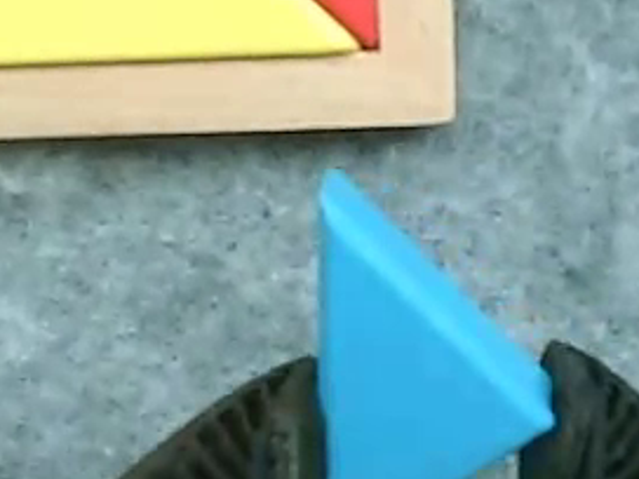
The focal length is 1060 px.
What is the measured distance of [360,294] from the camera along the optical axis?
0.365 feet

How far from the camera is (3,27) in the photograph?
14.1cm

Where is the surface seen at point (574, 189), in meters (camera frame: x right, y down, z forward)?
(0.035, -0.007, 0.143)

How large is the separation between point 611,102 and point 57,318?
86 millimetres

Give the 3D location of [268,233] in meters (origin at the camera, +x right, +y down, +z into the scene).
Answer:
(-0.007, -0.001, 0.153)

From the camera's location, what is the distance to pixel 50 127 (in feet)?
0.475

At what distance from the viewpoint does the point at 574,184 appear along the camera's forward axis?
143 mm

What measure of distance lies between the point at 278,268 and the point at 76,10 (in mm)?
44

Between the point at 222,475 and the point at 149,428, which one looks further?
the point at 149,428

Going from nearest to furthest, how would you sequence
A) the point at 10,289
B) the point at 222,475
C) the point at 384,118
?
the point at 222,475 < the point at 384,118 < the point at 10,289

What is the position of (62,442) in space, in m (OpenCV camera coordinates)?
(-0.038, 0.030, 0.167)

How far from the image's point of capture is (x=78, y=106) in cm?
14.3

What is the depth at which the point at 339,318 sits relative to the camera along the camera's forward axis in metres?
0.112

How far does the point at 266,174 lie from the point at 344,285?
0.141 feet

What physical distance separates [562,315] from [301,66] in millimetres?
51

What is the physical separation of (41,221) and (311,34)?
0.051m

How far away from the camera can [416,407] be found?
0.113 m

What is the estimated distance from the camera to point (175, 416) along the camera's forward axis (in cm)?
16.3

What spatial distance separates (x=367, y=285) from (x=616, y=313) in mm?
52

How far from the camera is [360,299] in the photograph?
4.38 inches

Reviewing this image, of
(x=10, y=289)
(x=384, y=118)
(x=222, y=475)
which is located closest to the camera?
(x=222, y=475)

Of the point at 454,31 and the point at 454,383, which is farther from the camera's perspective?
the point at 454,31

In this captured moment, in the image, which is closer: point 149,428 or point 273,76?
point 273,76
